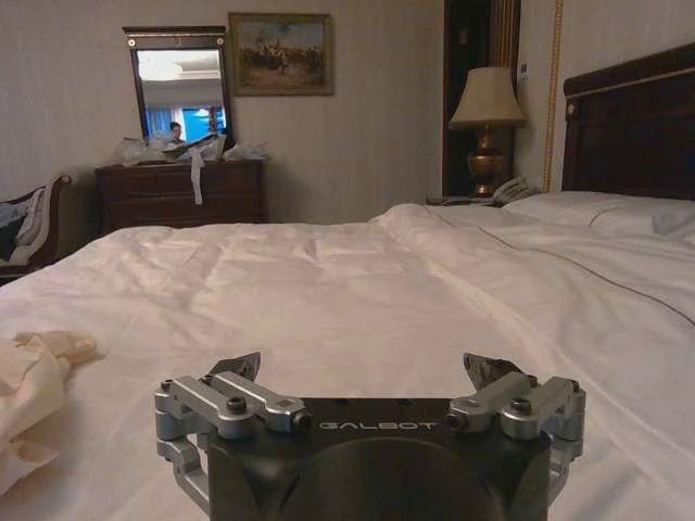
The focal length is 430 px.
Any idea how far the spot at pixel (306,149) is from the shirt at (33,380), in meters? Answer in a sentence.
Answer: The Euclidean distance from the spot at pixel (306,149) to the shirt at (33,380) measures 3.418 m.
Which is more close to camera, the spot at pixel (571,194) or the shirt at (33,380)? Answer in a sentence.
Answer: Between the spot at pixel (571,194) and the shirt at (33,380), the one closer to the camera is the shirt at (33,380).
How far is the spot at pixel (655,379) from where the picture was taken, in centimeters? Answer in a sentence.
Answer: From where the picture was taken, the spot at pixel (655,379) is about 45.3 cm away.
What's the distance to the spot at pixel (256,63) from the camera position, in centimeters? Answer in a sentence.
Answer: The spot at pixel (256,63) appears at a camera distance of 345.1 cm.
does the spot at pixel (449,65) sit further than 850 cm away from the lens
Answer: Nope.
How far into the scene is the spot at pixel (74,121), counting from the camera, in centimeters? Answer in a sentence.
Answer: In this image, the depth of the spot at pixel (74,121) is roughly 335.3 cm.
